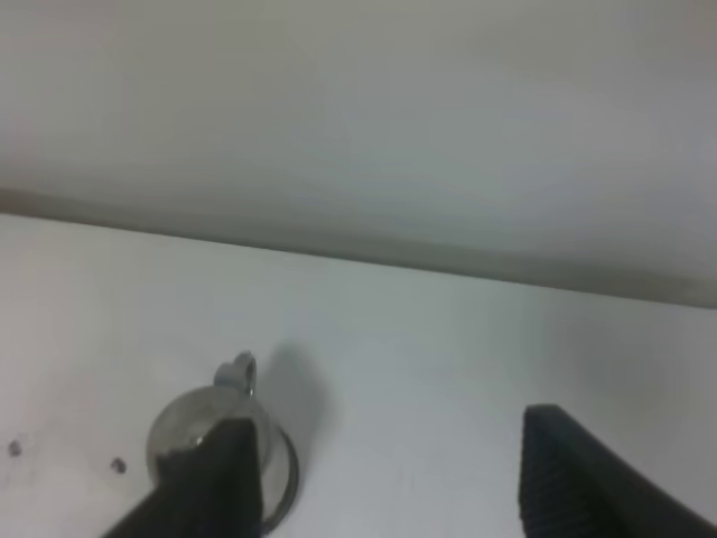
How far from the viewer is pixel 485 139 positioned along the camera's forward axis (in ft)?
1.56

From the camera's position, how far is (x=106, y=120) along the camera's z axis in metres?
0.53

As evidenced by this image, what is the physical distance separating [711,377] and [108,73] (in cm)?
49.3

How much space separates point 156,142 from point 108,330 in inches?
6.03

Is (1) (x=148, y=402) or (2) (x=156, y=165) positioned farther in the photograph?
(2) (x=156, y=165)

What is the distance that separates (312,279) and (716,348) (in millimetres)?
319

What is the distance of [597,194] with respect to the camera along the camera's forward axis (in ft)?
1.67

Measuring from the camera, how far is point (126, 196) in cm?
61.7

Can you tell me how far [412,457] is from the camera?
0.48m

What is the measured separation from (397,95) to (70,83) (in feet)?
0.79

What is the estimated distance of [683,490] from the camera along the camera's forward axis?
0.47 metres

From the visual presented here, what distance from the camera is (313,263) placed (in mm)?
564

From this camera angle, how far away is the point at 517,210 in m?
0.55

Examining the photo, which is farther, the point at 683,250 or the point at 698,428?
the point at 683,250

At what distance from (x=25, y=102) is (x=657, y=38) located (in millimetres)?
446

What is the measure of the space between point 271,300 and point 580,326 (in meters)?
0.25

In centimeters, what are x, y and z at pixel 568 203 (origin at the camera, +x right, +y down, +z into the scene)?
(16.4, -5.4, 52.5)

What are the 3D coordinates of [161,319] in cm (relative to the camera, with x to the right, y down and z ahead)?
(-15.4, 3.7, 53.8)

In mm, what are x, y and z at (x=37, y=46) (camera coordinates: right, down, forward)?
(-218, -155, 467)

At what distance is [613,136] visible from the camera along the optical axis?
0.45 metres
